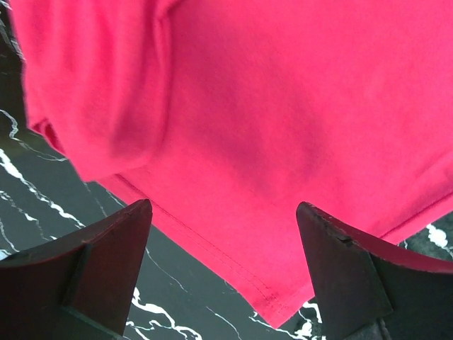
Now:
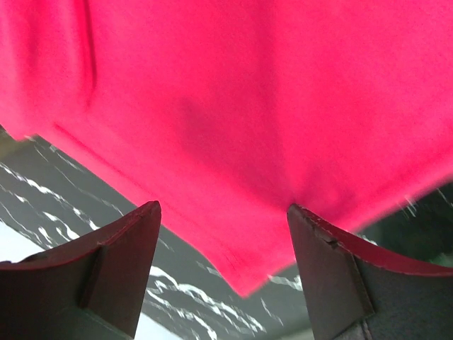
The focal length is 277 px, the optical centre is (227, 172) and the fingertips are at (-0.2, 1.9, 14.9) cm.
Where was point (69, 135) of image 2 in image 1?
[125, 181]
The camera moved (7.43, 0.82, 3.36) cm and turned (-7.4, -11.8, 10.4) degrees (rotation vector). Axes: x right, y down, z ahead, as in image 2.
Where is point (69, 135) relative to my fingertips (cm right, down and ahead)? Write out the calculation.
Match in image 1: (125, 181)
Lens distortion: small
Corrected for the turn = (125, 181) rotated by (7.4, 11.8, -10.4) degrees = (186, 158)
Parallax in x = 186 − 69 = 117 px
Pixels from centre = 186 − 227 = -41 px
Depth = (focal length × move right − pixels from centre × move ahead) ÷ parallax = (277 × 7.43 − (-41) × 3.36) ÷ 117 = (2058.11 − (-137.76)) ÷ 117 = 2195.87 ÷ 117 = 18.8 cm
Right of the camera ≈ -10.9 cm
Down from the camera ≈ -2.5 cm
From the fingertips = (right, down, depth) − fingertips = (-10.9, -2.5, 18.8) − (-0.2, 1.9, 14.9) = (-10.7, -4.4, 3.9) cm
Between the fingers? no
